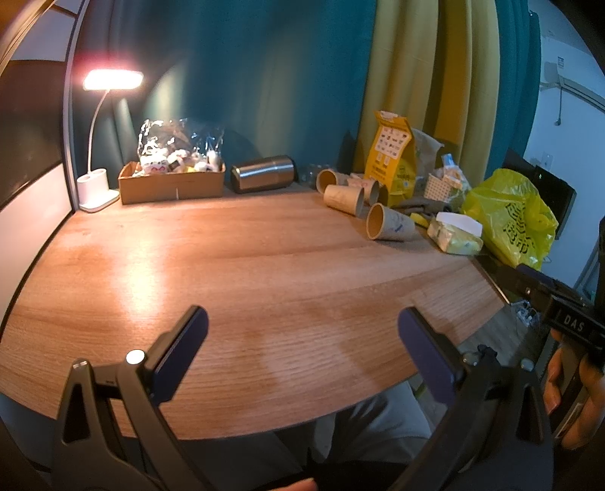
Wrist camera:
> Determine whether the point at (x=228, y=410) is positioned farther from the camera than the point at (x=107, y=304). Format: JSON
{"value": false}
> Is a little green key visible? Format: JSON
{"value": false}
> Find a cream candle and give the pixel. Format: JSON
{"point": null}
